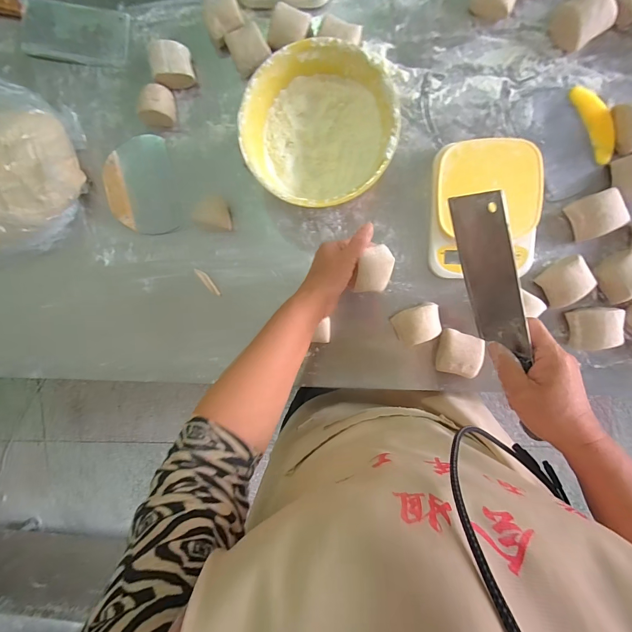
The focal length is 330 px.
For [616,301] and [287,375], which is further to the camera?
[616,301]

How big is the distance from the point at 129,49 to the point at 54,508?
5.887 feet

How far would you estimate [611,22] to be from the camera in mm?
447

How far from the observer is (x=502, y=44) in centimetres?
48.5

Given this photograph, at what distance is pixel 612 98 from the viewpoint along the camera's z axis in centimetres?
48.0

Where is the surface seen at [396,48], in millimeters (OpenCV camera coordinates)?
(121, -403, 499)

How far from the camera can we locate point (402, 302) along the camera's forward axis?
533mm

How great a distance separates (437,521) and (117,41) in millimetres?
765

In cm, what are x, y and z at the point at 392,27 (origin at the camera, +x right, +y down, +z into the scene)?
(11.4, -43.3, 49.6)

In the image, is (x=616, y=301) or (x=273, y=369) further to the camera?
(x=616, y=301)

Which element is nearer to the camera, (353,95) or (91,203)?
(353,95)

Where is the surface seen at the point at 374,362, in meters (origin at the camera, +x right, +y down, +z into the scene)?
(0.099, 0.078, 0.559)

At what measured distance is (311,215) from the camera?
0.533 m

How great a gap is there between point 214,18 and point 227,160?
0.189 m

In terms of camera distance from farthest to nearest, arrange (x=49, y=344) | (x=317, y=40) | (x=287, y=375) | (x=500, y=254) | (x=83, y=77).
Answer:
(x=49, y=344)
(x=83, y=77)
(x=317, y=40)
(x=287, y=375)
(x=500, y=254)

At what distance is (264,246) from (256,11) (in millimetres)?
361

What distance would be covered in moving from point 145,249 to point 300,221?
26.8 centimetres

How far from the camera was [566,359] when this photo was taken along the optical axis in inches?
12.71

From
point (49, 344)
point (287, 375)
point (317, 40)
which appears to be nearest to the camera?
point (287, 375)

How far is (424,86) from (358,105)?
0.382ft

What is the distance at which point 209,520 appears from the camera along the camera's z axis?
25.5 cm

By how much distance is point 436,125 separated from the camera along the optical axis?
0.505 metres

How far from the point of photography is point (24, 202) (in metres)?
0.502
